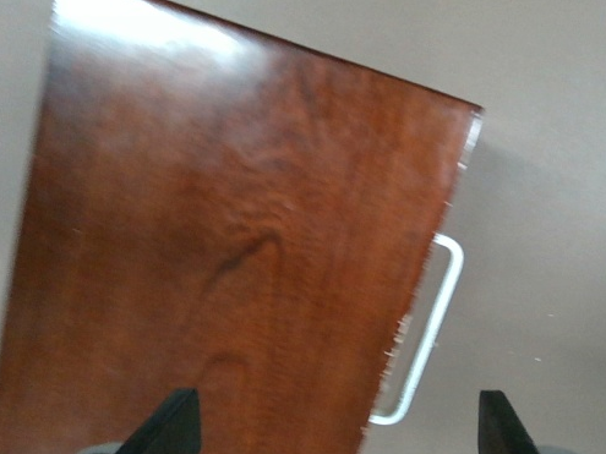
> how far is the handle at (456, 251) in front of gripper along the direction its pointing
360 millimetres.
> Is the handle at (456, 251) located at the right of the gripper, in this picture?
Yes.
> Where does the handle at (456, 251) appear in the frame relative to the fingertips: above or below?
Above.
